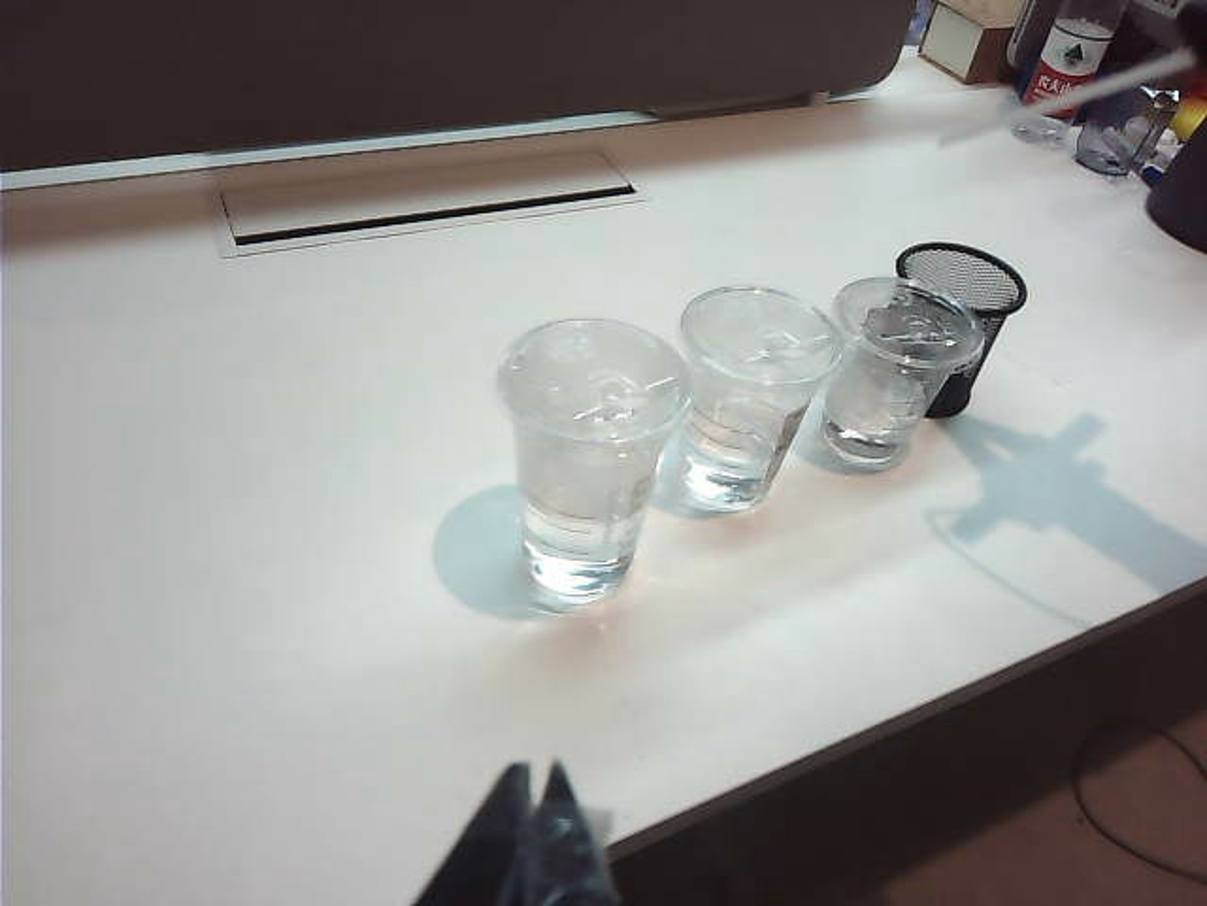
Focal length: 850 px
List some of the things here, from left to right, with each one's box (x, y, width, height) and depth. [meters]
clear plastic cup: [498, 319, 192, 289], 0.405 m
clear plastic cup: [679, 287, 162, 225], 0.488 m
clear plastic cup: [822, 277, 162, 191], 0.540 m
black mesh pen holder: [896, 242, 132, 177], 0.624 m
cardboard box: [918, 0, 104, 83], 1.154 m
clear plastic bottle: [1015, 0, 115, 143], 0.967 m

